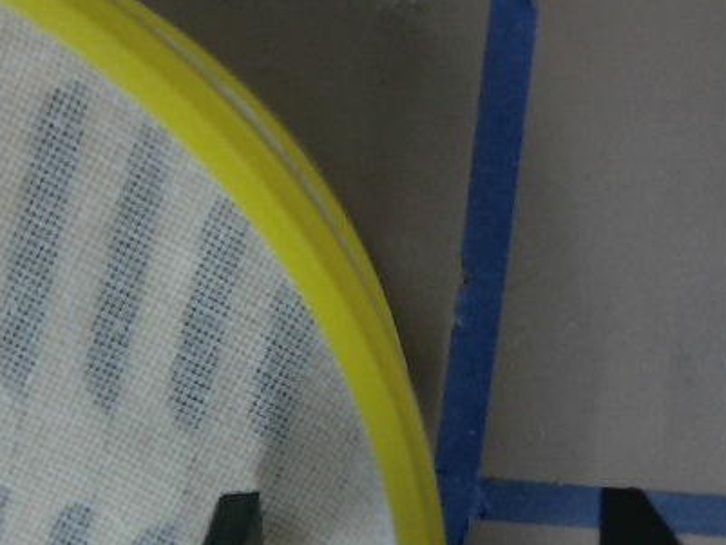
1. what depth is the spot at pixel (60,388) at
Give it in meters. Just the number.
0.151
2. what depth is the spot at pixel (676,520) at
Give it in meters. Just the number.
0.190
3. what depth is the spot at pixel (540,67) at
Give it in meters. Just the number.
0.166
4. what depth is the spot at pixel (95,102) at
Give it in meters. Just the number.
0.138
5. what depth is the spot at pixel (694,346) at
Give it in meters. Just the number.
0.181
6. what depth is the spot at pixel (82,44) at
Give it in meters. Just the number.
0.104
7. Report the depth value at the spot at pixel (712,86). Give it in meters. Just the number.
0.169
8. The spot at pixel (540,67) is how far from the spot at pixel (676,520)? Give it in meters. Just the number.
0.105
